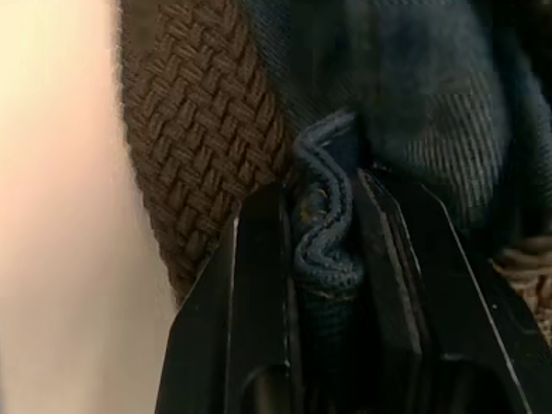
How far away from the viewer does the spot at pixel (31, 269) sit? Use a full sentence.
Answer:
Seen from the camera, the spot at pixel (31, 269) lies at a depth of 13.0 centimeters.
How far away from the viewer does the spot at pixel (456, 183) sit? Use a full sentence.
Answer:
Seen from the camera, the spot at pixel (456, 183) lies at a depth of 8.1 centimeters.
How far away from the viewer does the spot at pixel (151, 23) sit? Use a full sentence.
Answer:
Seen from the camera, the spot at pixel (151, 23) lies at a depth of 10.7 centimeters.
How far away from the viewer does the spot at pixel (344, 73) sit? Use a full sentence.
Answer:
Seen from the camera, the spot at pixel (344, 73) lies at a depth of 9.0 centimeters.
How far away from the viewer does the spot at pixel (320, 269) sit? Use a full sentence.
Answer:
Seen from the camera, the spot at pixel (320, 269) lies at a depth of 7.1 centimeters.
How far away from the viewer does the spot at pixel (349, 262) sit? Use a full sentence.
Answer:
Seen from the camera, the spot at pixel (349, 262) lies at a depth of 7.2 centimeters.
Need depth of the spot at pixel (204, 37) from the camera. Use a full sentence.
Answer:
The distance from the camera to the spot at pixel (204, 37) is 10.4 centimeters.
